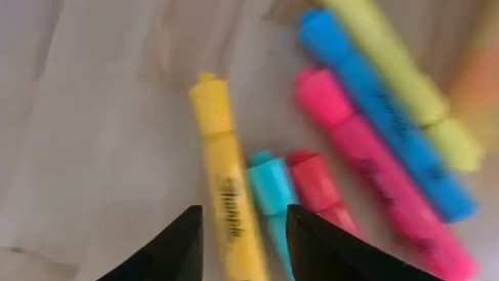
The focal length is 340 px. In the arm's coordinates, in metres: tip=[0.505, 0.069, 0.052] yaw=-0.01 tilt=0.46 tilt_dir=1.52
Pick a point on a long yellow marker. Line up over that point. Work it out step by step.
Long yellow marker: at (236, 221)
Spot straight below the gripper: (241, 218)
Gap right in the picture ~ -0.003 m
Gap up in the picture ~ -0.001 m
Picture right, in the arm's axes = (cos(yaw), sin(yaw)) = (cos(-0.01), sin(-0.01)) = (1.000, -0.010)
Picture up, in the arm's axes = (-sin(yaw), cos(yaw)) = (0.010, 1.000)
Move = gap right * picture right + gap up * picture up = -0.003 * (1.000, -0.010) + (-0.001) * (0.010, 1.000) = (-0.003, -0.001) m
Goal = tip + move = (0.505, 0.069) + (-0.003, -0.001) = (0.502, 0.068) m
Distance to move = sqrt((-0.003)**2 + (-0.001)**2) = 0.003 m
Lined up to begin with (within 0.02 m)? 0.003 < 0.02, so yes
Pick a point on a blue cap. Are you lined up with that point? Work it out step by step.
Blue cap: at (269, 178)
Spot straight below the gripper: (241, 218)
Gap right in the picture ~ 0.013 m
Gap up in the picture ~ 0.017 m
Picture right, in the arm's axes = (cos(yaw), sin(yaw)) = (cos(-0.01), sin(-0.01)) = (1.000, -0.010)
Picture up, in the arm's axes = (-sin(yaw), cos(yaw)) = (0.010, 1.000)
Move = gap right * picture right + gap up * picture up = 0.013 * (1.000, -0.010) + 0.017 * (0.010, 1.000) = (0.013, 0.017) m
Goal = tip + move = (0.505, 0.069) + (0.013, 0.017) = (0.518, 0.086) m
Distance to move = sqrt(0.013**2 + 0.017**2) = 0.021 m
Lined up (within 0.02 m)? 0.021 >= 0.02, so no
